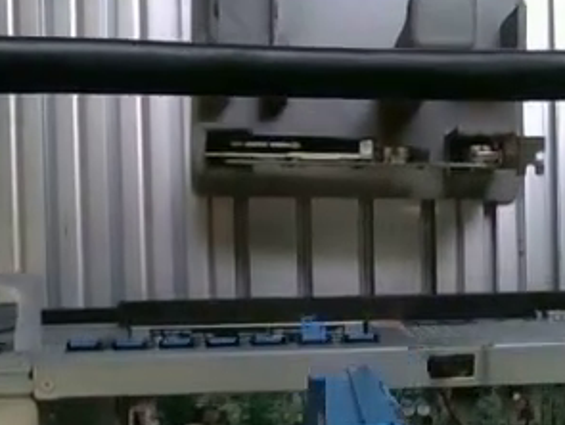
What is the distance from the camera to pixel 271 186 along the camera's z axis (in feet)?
1.585

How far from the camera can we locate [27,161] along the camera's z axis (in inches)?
19.22

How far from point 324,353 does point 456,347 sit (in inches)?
2.17

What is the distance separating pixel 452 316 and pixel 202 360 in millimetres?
200

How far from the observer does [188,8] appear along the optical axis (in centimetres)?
49.1

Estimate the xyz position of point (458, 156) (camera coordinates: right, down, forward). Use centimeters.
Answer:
(10.3, -3.2, 44.2)

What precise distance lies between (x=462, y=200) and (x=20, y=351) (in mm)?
283

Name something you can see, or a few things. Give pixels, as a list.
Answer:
- black cable (315,73)

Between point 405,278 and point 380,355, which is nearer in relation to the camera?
point 380,355

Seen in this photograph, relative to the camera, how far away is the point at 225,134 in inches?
17.12

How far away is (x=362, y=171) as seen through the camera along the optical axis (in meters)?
0.482

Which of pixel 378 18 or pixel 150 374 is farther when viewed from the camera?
pixel 378 18

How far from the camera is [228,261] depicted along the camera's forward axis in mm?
481

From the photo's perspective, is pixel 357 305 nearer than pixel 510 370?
No

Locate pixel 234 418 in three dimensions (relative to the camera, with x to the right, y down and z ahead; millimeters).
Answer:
(-29, 127, 456)

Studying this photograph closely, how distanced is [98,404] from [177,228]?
0.418 ft

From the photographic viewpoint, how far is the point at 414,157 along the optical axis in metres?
0.412

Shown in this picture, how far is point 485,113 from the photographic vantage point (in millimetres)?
474
